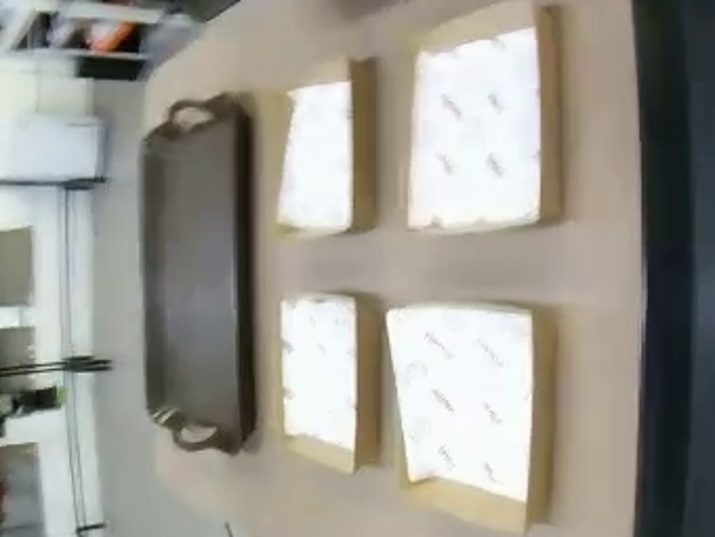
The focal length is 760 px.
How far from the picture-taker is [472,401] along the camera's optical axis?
506 millimetres

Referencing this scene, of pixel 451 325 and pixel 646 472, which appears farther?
pixel 451 325

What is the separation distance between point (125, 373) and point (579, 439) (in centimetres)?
365.2

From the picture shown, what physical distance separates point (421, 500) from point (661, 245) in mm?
269

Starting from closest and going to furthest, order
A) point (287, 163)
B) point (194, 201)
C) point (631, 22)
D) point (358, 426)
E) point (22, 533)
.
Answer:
1. point (631, 22)
2. point (358, 426)
3. point (287, 163)
4. point (194, 201)
5. point (22, 533)

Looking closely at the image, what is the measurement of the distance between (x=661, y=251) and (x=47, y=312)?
13.584 ft

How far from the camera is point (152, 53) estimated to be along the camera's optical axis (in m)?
3.64

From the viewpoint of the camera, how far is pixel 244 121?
0.80 metres

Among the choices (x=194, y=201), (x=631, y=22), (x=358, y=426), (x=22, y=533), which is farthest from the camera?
(x=22, y=533)

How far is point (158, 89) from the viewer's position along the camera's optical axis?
3.372 ft

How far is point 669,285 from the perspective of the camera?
0.39m

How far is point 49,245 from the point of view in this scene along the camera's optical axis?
407.0cm

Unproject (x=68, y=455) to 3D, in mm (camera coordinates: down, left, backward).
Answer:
(1044, 1674, -4090)

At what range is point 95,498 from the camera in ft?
13.64

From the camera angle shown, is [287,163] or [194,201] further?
[194,201]

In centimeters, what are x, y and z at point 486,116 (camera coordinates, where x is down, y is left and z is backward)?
(-10.6, -8.8, -51.8)

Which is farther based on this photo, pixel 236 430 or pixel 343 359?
pixel 236 430

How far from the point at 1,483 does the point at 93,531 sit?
2.079ft

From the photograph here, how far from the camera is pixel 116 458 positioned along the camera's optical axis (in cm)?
394.9

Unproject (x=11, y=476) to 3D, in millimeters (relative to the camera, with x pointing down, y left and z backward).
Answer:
(1129, 1966, -3895)

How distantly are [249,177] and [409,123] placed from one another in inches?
10.07

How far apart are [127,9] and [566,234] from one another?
2.98m

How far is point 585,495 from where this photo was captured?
450 mm
